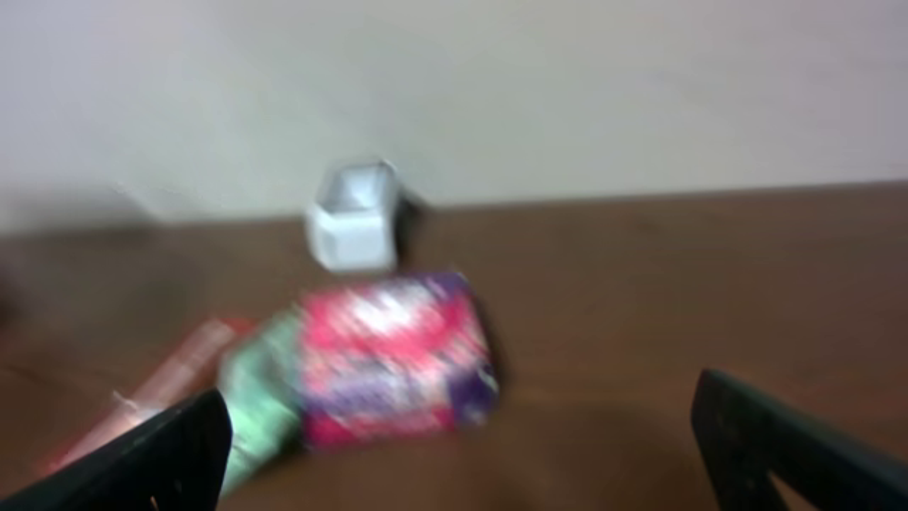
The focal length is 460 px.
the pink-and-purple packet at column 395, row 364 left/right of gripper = left
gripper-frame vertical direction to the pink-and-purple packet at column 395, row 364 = down
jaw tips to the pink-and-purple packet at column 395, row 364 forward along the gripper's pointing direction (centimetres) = 16.6
